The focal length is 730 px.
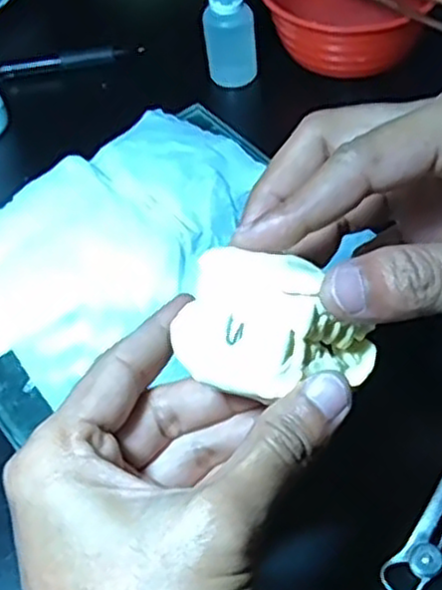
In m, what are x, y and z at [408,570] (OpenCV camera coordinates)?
(0.072, 0.106, 0.271)

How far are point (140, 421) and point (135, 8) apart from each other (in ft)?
1.520

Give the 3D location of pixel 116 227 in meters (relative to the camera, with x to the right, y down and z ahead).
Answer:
(-0.051, -0.032, 0.374)

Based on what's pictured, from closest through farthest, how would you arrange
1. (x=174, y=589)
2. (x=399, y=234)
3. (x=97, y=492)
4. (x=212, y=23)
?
(x=174, y=589)
(x=97, y=492)
(x=399, y=234)
(x=212, y=23)

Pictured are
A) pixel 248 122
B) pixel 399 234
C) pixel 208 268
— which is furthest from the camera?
pixel 248 122

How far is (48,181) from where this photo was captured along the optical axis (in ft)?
1.320

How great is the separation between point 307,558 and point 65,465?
0.356 ft

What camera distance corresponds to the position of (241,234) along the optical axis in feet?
0.797

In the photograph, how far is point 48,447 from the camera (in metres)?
0.224

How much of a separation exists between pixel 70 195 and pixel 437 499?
237 mm

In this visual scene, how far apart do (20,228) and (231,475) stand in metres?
0.229

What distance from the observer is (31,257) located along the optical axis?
1.233ft

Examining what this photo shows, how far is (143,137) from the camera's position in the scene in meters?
0.425

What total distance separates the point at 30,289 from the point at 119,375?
5.29 inches

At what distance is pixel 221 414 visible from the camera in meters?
0.257

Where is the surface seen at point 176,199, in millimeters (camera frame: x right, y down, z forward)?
(-22, -48, 387)

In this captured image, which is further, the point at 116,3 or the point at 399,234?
the point at 116,3

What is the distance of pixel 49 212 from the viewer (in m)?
0.390

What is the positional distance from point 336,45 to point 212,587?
13.65 inches

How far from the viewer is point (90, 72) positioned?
0.506 meters

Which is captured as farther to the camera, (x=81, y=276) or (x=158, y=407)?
(x=81, y=276)

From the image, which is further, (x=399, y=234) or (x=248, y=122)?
(x=248, y=122)

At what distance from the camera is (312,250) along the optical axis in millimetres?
282
